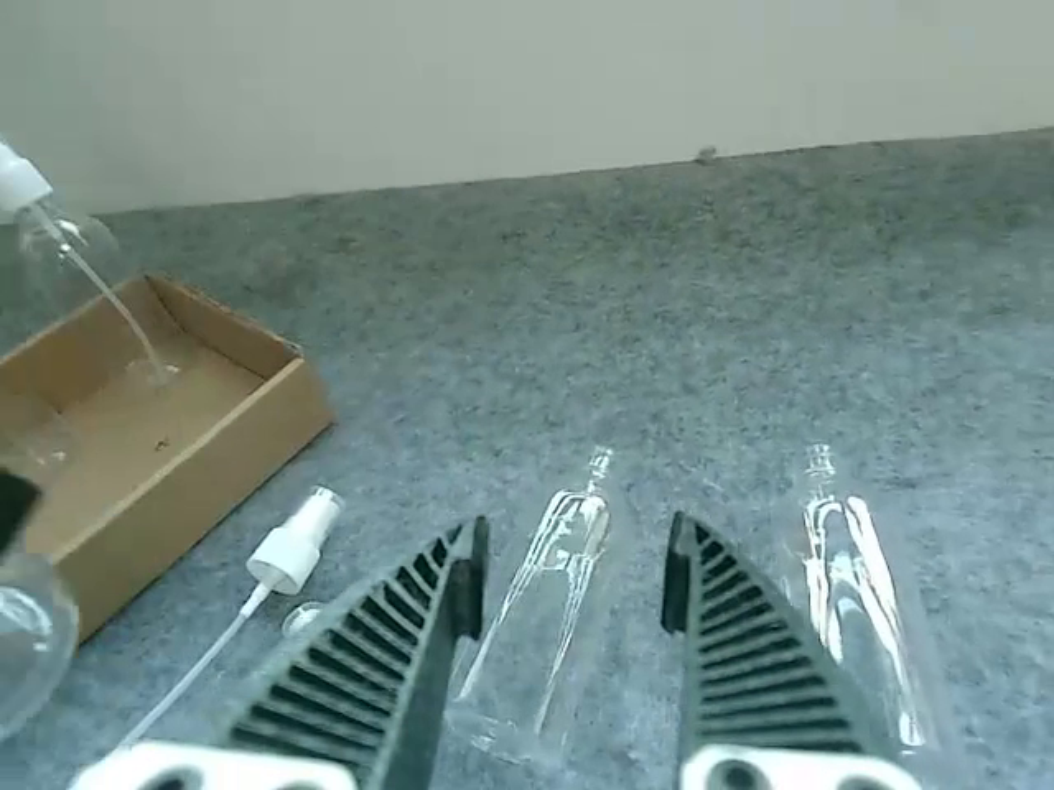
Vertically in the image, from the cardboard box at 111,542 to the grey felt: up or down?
up
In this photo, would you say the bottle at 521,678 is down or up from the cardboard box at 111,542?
down
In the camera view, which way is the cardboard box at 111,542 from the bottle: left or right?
left
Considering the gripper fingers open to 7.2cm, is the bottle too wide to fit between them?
nope
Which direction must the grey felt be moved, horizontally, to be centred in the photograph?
left
